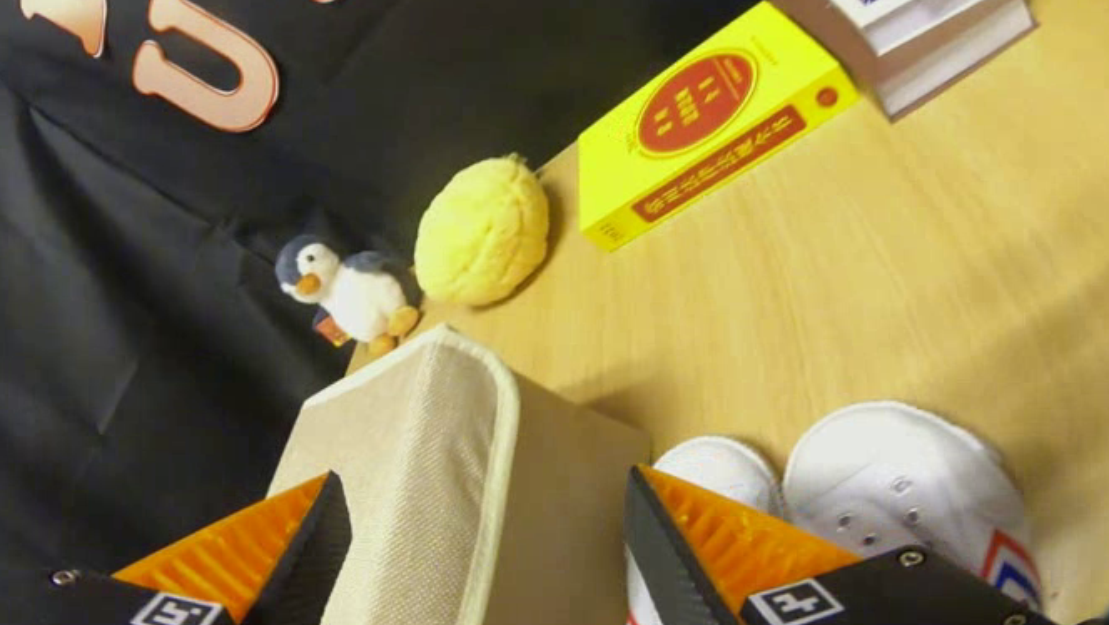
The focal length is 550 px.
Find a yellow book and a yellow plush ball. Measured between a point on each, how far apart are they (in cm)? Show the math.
Yellow book: at (755, 87), depth ≈ 37.6 cm
Yellow plush ball: at (488, 216), depth ≈ 52.5 cm
Gap across the image ≈ 23.6 cm
Depth gap = 52.5 − 37.6 = 14.9 cm
Distance = √(gap across the image² + depth gap²) = √(23.6² + 14.9²) = 27.9 cm
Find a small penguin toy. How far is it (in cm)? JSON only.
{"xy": [348, 283], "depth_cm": 73.9}
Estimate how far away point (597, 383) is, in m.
0.384
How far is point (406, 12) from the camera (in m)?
0.670
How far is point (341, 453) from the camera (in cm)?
25.7
